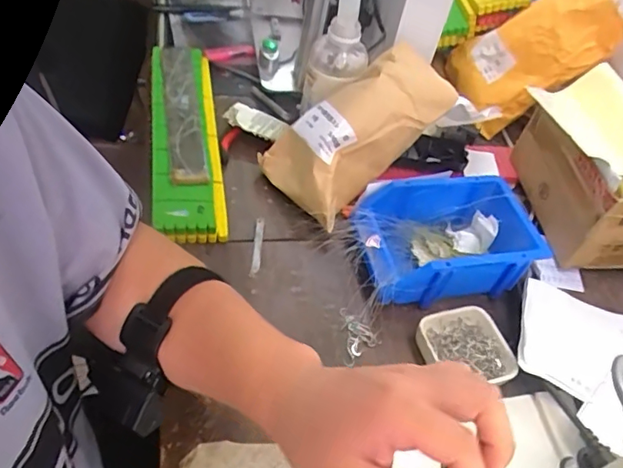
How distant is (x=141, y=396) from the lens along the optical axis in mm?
392

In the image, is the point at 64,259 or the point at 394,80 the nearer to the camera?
the point at 64,259

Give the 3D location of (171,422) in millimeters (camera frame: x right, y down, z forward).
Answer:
(-118, 159, 457)

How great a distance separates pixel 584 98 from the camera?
668 millimetres

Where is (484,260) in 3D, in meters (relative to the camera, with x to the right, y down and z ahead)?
(0.176, 0.027, 0.547)

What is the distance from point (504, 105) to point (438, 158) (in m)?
0.184

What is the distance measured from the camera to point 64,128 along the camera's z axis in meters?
0.387

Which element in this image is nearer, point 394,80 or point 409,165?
point 394,80

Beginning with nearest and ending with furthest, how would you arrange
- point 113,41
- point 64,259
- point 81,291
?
1. point 64,259
2. point 81,291
3. point 113,41

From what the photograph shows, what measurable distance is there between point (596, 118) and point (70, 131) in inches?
24.07

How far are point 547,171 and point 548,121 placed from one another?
0.063 meters

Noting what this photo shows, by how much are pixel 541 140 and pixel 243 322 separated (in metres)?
0.469

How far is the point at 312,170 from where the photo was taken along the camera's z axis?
0.606m

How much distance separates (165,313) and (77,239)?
8.3cm

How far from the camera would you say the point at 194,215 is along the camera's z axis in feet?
1.920

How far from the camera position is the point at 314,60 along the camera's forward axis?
2.234 ft

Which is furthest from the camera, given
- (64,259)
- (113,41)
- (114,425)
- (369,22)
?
(113,41)

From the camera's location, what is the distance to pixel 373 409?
29.4cm

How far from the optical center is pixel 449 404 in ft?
0.964

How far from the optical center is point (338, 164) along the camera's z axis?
0.628m

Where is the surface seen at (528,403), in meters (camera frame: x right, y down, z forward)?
(0.213, 0.167, 0.531)

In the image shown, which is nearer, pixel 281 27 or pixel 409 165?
pixel 409 165

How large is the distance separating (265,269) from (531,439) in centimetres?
31.4
